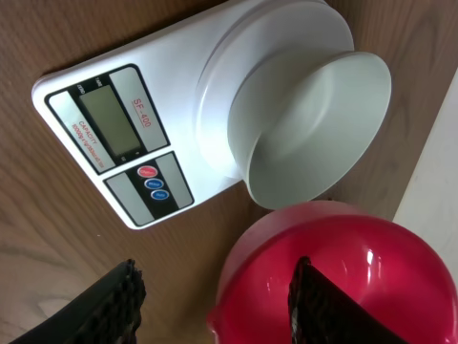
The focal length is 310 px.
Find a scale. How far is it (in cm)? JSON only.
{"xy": [193, 113], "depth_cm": 21.2}
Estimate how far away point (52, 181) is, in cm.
22.0
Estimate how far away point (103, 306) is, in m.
0.072
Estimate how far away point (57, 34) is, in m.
0.167
